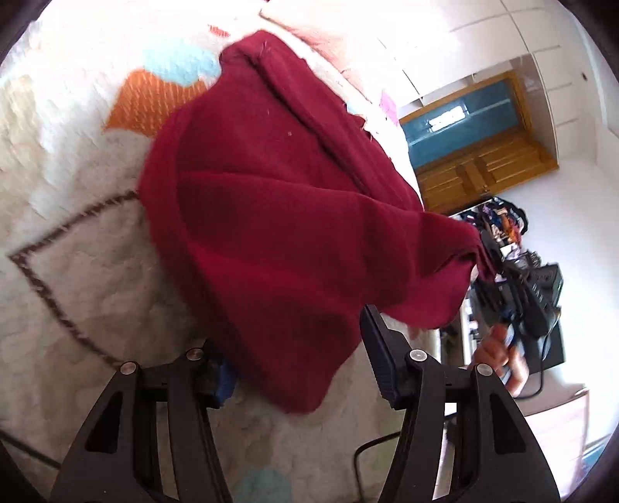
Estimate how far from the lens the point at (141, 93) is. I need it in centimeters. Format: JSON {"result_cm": 10.6}
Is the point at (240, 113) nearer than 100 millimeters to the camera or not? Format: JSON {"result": false}
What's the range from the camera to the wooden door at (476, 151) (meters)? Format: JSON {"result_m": 2.322}
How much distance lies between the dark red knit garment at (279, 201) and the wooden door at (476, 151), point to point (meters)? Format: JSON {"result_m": 3.403}
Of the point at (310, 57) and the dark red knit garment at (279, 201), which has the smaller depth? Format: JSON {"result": "dark red knit garment at (279, 201)"}
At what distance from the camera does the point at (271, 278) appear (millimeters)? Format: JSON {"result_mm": 130}
